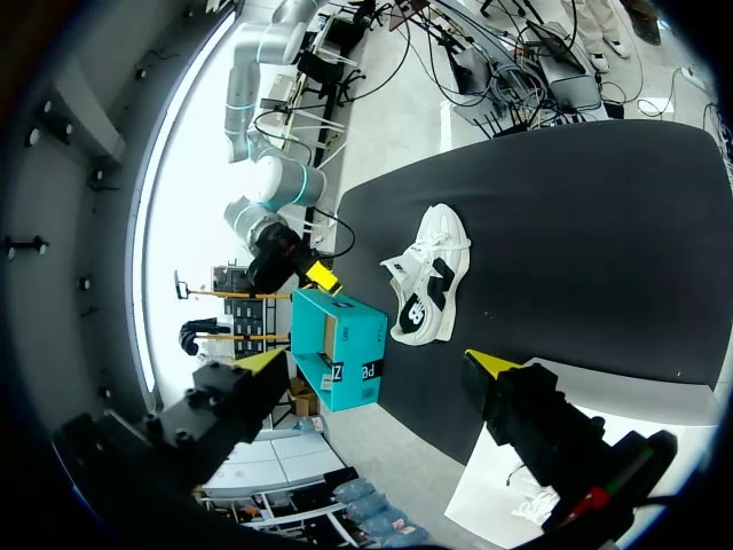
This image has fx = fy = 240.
the point at (440, 201) depth value (centimetres):
51.9
the point at (517, 151) z distance from camera (centimetres):
35.4
farther from viewpoint the point at (362, 445) vs the point at (442, 390):
point at (362, 445)
farther of the point at (241, 452) and the point at (341, 368):
point at (241, 452)
estimated depth of the point at (252, 304) (centimetres):
270.0
distance from the point at (362, 445) to the point at (341, 368) (centimetres):
218.2
